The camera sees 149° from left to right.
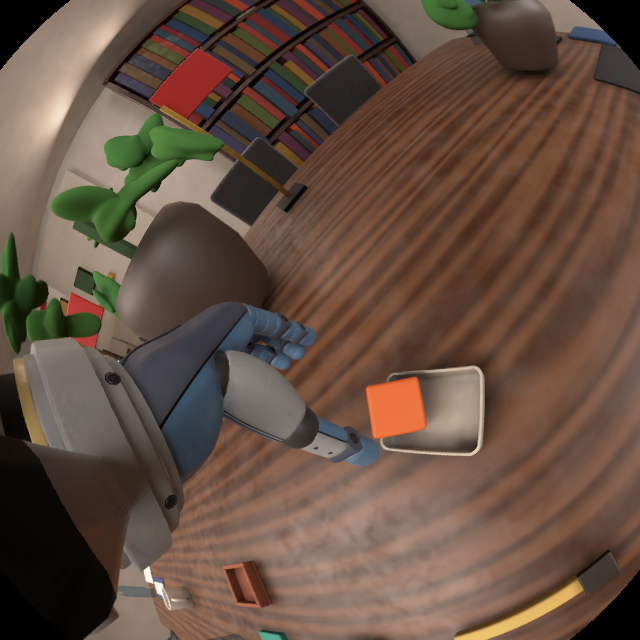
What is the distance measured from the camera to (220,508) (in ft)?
1.247

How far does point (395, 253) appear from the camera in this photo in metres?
0.330

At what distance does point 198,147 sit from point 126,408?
470 mm

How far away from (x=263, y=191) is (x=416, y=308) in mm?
1468

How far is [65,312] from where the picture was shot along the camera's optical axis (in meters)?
2.226

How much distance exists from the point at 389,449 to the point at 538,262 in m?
0.250

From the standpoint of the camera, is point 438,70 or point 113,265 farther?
point 113,265

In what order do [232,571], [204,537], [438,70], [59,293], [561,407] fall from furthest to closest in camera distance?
1. [59,293]
2. [438,70]
3. [204,537]
4. [232,571]
5. [561,407]

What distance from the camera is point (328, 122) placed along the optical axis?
2166 mm

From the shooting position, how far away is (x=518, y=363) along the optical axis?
0.172 metres

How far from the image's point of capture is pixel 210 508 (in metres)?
0.404

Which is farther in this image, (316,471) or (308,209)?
(308,209)

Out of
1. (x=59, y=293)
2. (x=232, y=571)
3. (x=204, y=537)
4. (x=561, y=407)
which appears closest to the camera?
(x=561, y=407)

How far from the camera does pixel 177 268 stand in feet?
1.129

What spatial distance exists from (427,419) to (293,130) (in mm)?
2963

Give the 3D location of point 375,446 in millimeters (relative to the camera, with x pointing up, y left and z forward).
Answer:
(-65, -28, 111)

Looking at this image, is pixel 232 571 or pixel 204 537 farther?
pixel 204 537

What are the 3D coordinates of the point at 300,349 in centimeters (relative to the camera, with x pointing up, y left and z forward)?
(-2.2, 1.5, 18.2)

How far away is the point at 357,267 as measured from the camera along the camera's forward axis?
14.73 inches

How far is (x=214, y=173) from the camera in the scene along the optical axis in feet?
8.193

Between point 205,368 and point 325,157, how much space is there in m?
0.813

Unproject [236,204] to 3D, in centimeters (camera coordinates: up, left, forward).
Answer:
(73.7, 53.3, 138.1)

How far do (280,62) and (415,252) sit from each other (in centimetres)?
323.4
